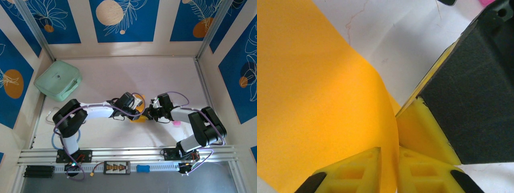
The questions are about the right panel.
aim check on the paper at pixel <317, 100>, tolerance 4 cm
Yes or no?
No.

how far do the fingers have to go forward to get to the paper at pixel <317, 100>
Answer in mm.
~27 mm.

